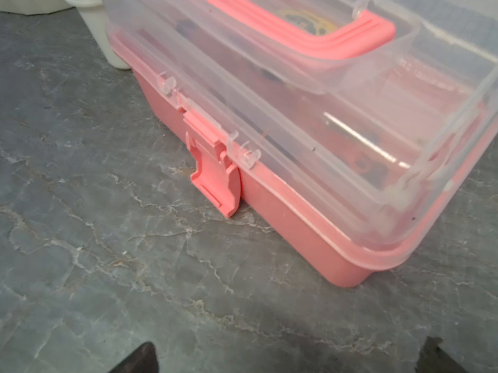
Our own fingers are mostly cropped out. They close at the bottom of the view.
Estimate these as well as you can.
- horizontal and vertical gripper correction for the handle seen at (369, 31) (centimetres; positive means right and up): 4.1, 10.3
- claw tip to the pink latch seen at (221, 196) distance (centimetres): 14.7
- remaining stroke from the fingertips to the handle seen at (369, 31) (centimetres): 9.4
